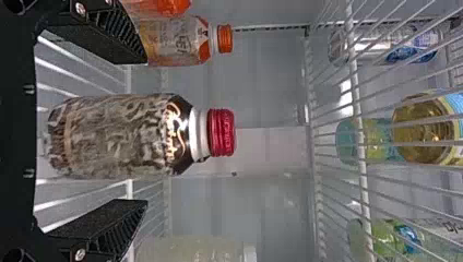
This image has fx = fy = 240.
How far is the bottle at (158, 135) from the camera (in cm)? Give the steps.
Actual size ≈ 13.2 cm
Endpoints: (45, 138), (235, 133)
Size in pixels = sqrt((235 - 45)^2 + (138 - 133)^2) = 190 px
Depth = focal length * actual size / size in pixels = 240 * 13.2 / 190 = 16.7 cm
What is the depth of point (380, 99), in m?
0.47
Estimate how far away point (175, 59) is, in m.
0.32
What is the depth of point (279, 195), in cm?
46.1
